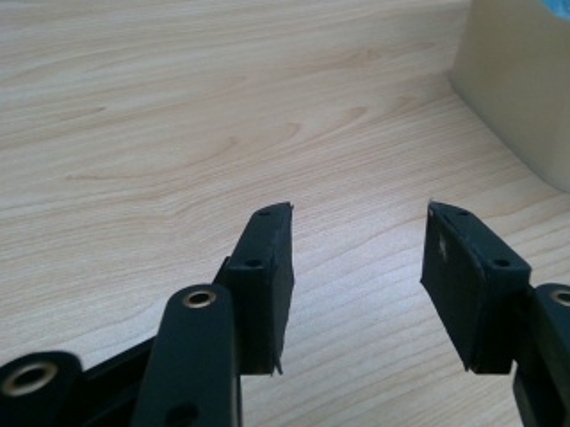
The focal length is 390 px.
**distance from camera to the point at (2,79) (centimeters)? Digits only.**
28.9

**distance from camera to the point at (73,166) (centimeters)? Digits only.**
23.9

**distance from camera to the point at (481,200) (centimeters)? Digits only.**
21.9

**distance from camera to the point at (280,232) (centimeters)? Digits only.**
9.0

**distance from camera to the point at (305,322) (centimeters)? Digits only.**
17.8

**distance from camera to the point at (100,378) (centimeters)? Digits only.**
6.3

